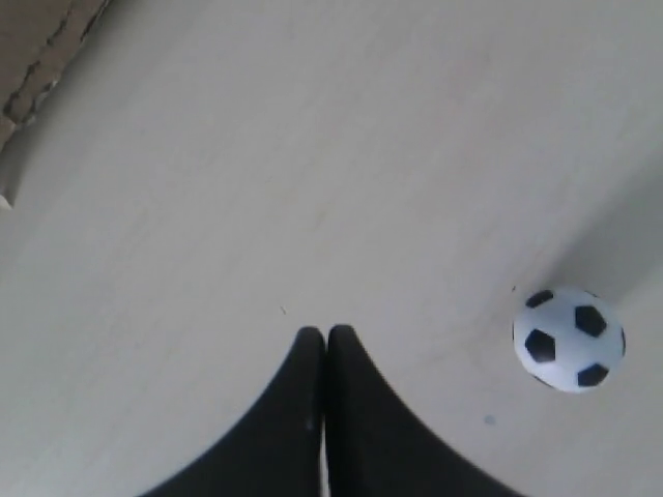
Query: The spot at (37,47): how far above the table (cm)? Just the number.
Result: 1.6
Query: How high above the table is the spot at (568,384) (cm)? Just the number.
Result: 3.4
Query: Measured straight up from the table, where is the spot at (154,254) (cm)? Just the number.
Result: 0.0
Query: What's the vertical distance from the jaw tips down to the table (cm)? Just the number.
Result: 8.4
